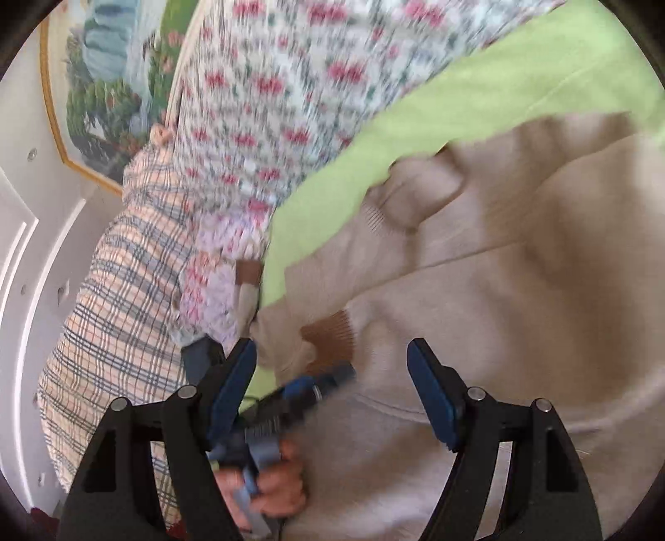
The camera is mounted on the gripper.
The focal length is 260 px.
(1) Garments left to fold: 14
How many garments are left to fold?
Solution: 14 garments
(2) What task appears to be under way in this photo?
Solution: Someone seems to be handling or folding a beige sweater with hand-held grippers.
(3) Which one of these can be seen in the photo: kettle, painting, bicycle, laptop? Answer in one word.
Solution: Painting
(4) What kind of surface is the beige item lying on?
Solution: It is lying on a light green sheet, with floral fabric beside it.
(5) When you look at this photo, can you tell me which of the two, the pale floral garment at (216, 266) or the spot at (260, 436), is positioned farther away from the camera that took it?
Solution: the pale floral garment at (216, 266)
